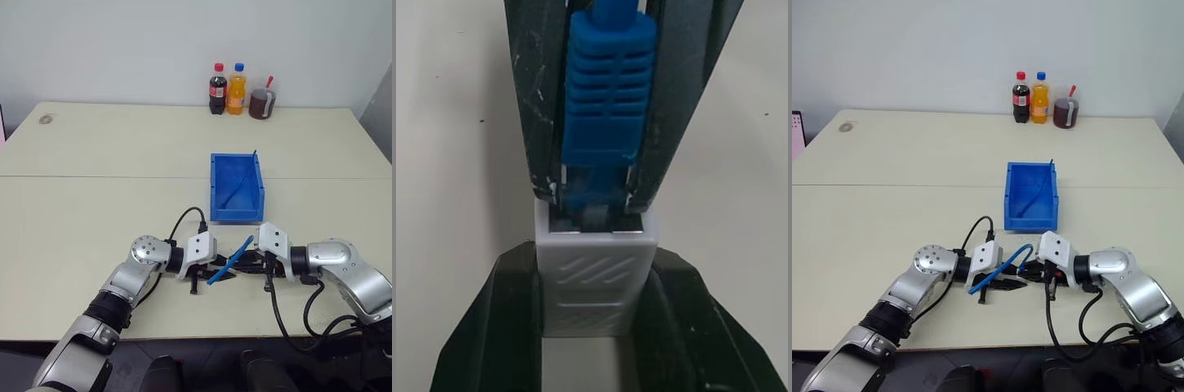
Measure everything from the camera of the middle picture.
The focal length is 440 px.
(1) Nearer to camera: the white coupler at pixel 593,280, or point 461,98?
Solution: the white coupler at pixel 593,280
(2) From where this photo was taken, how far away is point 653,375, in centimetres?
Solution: roughly 7.5 cm
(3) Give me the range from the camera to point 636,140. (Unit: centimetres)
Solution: roughly 6.5 cm
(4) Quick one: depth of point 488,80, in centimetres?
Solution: roughly 15.6 cm
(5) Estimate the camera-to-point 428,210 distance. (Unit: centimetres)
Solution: roughly 11.4 cm
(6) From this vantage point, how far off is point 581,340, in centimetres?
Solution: roughly 9.2 cm
